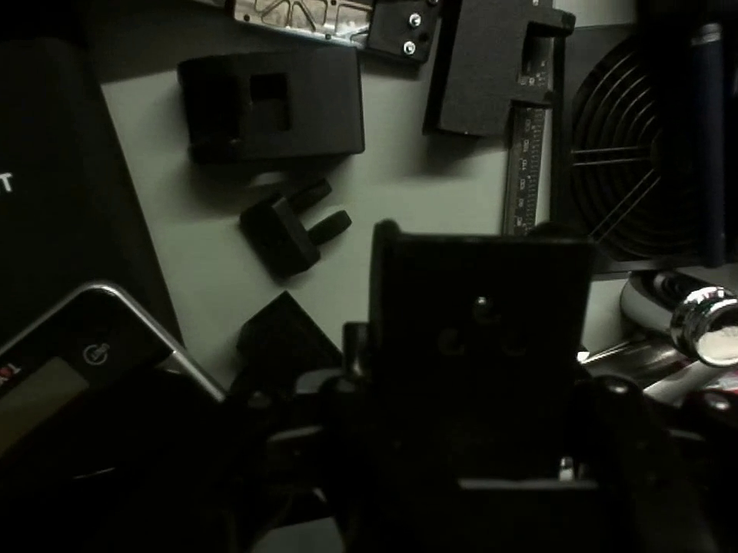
Compute the depth of the holed block located at column 319, row 122 in camera coordinates. Report lengths in centimetres. Leave out the unit. 24.2
Estimate the camera's range to the black block located at column 284, row 334. Report lengths in centimetres. Leave out the unit. 28.1
If you measured straight from the spot at pixel column 542, row 193 to the scale located at column 27, row 406 with a ruler, what would you get? Report lengths in centimetres. Leave out the unit. 28.0
Can you tell how far the spot at pixel column 454, row 253 is from the camera? Report lengths in centimetres. Leave out the unit. 11.8
From where this photo was taken, how far away is the spot at pixel column 363, row 294? Report lengths in centimetres. Leave out the unit. 31.1
What's the distance to the scale located at column 27, row 406 from the camera position? Report lengths in centimetres. Leave out the unit. 26.6
Can you tell how far the iFixit case located at column 4, row 254 is from the camera? Report lengths in centimetres. Leave out the unit. 25.7
